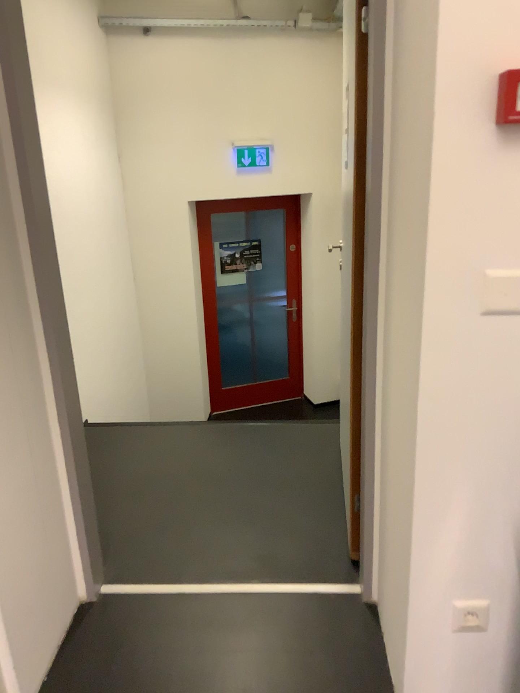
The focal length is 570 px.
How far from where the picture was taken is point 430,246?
1085 millimetres

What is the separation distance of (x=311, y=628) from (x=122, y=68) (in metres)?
4.06

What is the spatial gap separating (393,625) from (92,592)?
3.28 feet

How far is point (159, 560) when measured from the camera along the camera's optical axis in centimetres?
211

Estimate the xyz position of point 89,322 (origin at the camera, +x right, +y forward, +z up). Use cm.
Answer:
(-113, 382, 11)

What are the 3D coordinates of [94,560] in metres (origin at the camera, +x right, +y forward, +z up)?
(-0.56, 1.95, -0.75)

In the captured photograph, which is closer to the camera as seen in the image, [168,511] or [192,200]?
[168,511]

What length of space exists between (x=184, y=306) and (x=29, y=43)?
2.38 m

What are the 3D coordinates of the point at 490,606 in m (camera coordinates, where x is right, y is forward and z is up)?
(0.54, 1.33, -0.62)

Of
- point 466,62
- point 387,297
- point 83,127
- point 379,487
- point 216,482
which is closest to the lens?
point 466,62

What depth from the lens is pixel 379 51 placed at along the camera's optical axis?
1467 millimetres

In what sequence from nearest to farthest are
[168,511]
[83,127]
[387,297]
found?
[387,297]
[168,511]
[83,127]

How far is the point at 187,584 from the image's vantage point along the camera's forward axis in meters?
1.99

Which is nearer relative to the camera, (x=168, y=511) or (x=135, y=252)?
(x=168, y=511)

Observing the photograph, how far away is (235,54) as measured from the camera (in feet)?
15.0

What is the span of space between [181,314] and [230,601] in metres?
3.26

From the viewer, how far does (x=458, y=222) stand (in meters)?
1.09

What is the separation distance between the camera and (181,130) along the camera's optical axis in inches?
181

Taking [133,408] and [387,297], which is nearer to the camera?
[387,297]

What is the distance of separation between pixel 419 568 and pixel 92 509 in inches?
44.6

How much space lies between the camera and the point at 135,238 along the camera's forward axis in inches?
185

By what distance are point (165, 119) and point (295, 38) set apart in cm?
128

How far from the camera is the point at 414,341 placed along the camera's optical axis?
47.9 inches
